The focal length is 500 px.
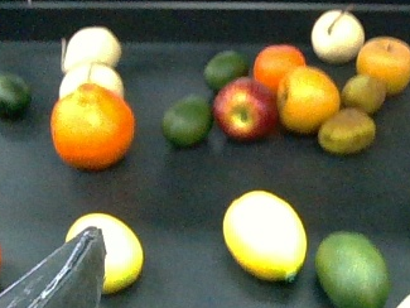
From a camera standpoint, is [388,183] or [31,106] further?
[31,106]

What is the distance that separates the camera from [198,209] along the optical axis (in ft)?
1.851

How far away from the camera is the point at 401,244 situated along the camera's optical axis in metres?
0.489

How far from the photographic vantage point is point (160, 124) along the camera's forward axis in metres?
0.730

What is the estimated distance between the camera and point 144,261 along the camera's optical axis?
1.639 ft

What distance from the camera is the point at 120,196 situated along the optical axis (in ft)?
1.964

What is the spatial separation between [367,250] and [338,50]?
0.510 m

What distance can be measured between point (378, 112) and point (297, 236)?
34.4 cm

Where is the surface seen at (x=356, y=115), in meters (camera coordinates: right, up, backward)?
(0.198, 0.050, -0.638)

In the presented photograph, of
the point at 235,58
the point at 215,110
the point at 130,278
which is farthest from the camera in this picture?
the point at 235,58

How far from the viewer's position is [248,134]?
65.7 centimetres

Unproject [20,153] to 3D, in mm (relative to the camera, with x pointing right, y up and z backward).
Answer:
(-239, 2, -689)

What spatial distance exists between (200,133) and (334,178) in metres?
0.184

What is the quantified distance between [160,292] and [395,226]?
24.8 cm

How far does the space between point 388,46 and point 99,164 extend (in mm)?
481

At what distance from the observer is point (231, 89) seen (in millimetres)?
686

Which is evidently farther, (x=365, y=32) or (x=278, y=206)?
(x=365, y=32)

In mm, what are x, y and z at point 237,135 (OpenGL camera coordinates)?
(44, 24, -661)

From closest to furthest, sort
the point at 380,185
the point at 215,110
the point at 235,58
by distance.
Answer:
the point at 380,185, the point at 215,110, the point at 235,58

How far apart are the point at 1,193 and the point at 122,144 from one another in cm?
14.9

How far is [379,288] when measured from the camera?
0.402 meters

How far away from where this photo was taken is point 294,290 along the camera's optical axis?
0.451 m

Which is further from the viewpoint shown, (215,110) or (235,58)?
(235,58)
